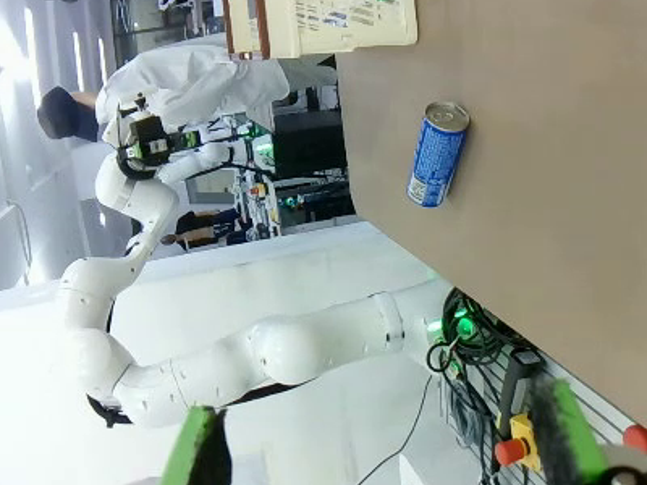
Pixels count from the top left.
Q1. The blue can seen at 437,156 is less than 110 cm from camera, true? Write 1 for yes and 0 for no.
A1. 1

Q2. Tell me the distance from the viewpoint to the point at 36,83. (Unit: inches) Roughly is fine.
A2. 169 in.

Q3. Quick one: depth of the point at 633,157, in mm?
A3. 393 mm.

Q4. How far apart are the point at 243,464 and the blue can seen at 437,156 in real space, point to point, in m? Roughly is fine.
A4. 1.88 m.

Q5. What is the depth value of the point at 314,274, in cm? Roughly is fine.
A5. 209 cm.

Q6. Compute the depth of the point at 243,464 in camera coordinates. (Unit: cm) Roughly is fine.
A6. 219 cm.

